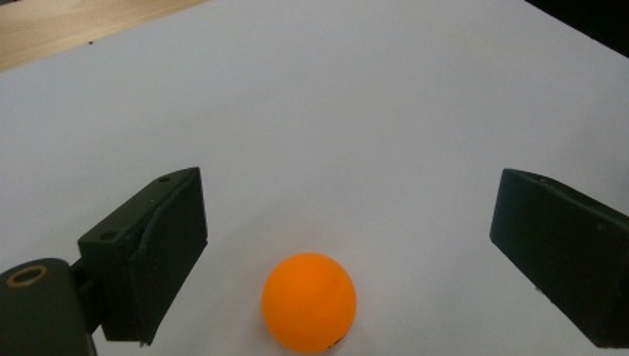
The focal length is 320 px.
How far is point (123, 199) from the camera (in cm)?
16.9
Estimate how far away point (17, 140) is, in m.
0.177
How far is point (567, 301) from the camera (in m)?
0.075
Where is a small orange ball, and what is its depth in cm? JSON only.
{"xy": [309, 301], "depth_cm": 12.4}
